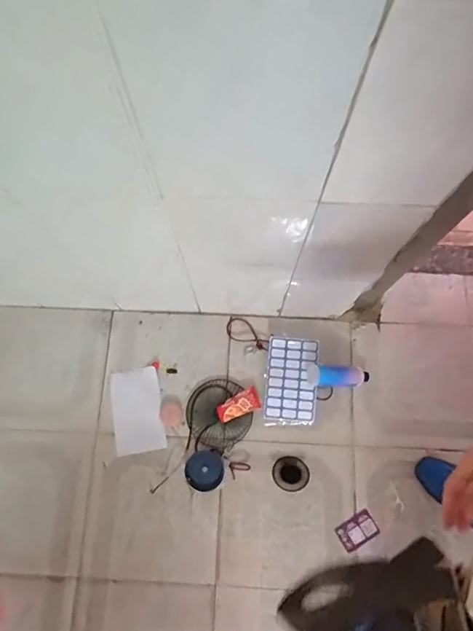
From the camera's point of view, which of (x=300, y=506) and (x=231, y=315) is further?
(x=231, y=315)

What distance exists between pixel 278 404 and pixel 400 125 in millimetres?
697

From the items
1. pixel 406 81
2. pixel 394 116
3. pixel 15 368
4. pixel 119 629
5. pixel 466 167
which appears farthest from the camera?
pixel 15 368

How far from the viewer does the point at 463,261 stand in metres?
1.092

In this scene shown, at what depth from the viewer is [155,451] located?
0.960m

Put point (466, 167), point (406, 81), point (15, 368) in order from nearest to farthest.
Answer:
point (406, 81) < point (466, 167) < point (15, 368)

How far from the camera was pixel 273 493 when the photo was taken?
941 millimetres

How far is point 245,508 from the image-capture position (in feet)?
3.050

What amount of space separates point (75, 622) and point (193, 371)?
58.2 cm

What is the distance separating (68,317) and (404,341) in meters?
0.837

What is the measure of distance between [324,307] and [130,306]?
1.558ft

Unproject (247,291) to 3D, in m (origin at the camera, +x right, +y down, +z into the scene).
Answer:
(0.025, -0.057, 1.016)

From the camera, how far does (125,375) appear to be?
0.986 meters

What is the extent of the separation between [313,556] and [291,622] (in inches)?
22.34

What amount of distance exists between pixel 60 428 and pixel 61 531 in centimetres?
22.3

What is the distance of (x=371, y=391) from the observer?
3.282 ft

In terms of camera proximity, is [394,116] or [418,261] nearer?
[394,116]

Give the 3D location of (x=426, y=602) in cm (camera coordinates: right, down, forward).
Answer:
(16.0, 24.2, 35.6)

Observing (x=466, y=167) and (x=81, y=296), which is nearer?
(x=466, y=167)

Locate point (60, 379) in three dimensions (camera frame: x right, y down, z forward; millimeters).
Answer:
(-433, 156, 1035)

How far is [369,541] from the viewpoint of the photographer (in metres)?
0.917

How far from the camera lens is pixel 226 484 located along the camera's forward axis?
94.1 centimetres

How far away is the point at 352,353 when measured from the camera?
1.024 meters
